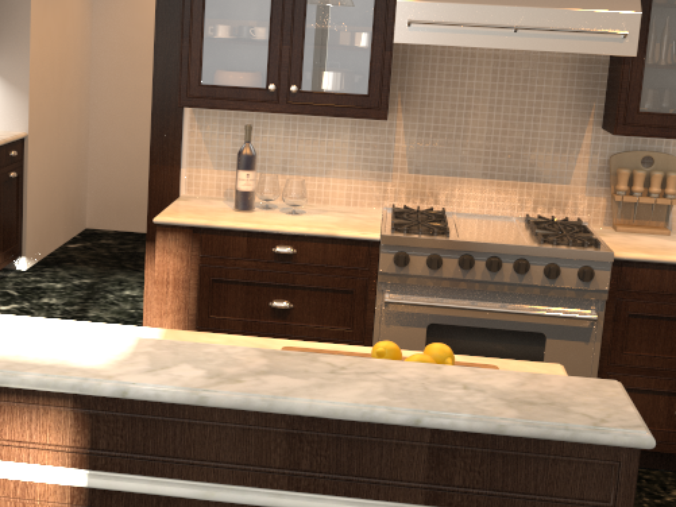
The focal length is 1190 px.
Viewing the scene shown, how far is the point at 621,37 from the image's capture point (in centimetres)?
468

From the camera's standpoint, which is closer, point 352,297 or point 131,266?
point 352,297

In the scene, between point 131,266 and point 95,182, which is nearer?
point 131,266

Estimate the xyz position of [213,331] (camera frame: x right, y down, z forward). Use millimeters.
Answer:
(-522, 326, 4989)

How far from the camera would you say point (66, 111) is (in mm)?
8352

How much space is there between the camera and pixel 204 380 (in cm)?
224

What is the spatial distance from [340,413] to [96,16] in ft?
23.7

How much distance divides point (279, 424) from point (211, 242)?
9.08ft

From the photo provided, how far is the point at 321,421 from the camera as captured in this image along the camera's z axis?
2.20 m

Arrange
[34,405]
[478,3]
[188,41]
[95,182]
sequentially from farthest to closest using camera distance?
[95,182] > [188,41] > [478,3] > [34,405]

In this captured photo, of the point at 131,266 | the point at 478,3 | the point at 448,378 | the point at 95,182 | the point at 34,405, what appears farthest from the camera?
the point at 95,182

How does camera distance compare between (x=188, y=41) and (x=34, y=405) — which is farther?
(x=188, y=41)

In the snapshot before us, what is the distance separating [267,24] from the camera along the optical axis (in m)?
5.04

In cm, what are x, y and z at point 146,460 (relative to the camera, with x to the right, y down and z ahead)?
(-36, 39, 223)

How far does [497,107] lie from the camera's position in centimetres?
535

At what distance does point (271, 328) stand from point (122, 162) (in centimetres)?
444

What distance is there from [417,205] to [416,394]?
3.23m

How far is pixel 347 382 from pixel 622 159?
3.30 metres

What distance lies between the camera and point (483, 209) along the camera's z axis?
5438mm

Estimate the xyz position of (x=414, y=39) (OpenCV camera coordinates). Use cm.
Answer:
(30, -84, 472)

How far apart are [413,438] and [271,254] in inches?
109

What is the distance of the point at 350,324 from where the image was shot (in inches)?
195

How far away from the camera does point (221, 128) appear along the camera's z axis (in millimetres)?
5424
